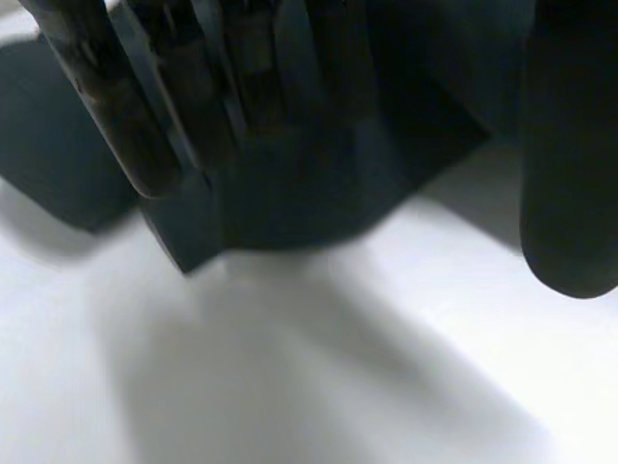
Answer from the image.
pixel (132, 254) or pixel (22, 395) farther away: pixel (132, 254)
deeper of pixel (436, 397) and pixel (13, 198): pixel (13, 198)
measured depth of pixel (38, 457): 29 centimetres
camera-to-pixel (379, 369) distance: 31 centimetres
sensor-to-pixel (64, 442) distance: 30 centimetres
